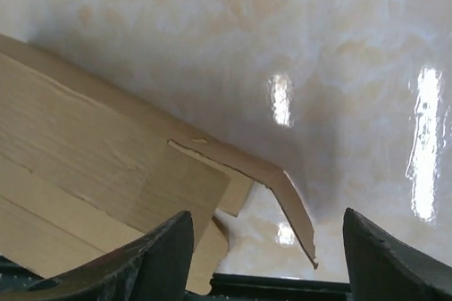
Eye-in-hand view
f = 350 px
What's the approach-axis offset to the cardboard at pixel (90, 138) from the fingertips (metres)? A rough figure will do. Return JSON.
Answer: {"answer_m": 0.05}
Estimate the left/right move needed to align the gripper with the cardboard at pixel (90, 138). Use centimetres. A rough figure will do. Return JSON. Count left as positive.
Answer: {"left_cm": 9}
